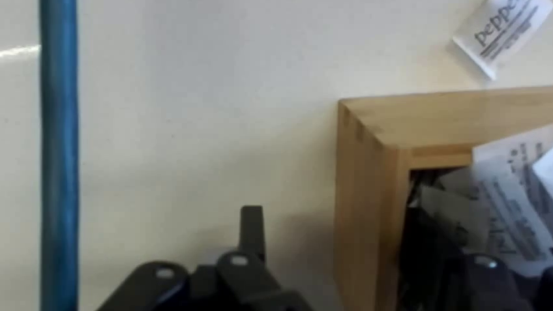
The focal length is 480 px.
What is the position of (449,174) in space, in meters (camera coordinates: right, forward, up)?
(0.052, 0.150, -0.006)

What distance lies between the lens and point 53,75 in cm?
9.6

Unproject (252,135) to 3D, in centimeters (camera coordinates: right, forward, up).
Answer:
(-1.0, 20.0, 0.8)

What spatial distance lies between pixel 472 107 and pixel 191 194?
0.12 metres

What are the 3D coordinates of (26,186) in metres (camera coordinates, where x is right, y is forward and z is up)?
(-0.106, 0.196, -0.013)

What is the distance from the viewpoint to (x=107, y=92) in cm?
18.6

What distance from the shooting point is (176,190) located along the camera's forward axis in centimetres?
20.4

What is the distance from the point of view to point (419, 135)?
0.502ft

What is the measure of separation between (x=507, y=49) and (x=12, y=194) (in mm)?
212

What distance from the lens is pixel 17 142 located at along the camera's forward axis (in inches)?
7.44

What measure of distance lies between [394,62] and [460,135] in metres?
0.06

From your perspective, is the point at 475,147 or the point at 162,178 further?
the point at 162,178

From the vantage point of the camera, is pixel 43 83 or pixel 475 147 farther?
pixel 475 147

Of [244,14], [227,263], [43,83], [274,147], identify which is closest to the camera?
[43,83]

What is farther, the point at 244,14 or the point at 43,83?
the point at 244,14

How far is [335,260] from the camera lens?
0.22m

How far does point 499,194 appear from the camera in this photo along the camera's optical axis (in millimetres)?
145

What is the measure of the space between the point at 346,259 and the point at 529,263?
0.07 m

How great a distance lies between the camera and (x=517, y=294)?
0.11m

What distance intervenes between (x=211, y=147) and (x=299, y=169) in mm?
39

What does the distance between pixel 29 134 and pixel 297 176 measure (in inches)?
4.41

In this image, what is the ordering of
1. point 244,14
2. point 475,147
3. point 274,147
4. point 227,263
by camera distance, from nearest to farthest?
point 227,263 → point 475,147 → point 244,14 → point 274,147

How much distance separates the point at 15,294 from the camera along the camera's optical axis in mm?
214
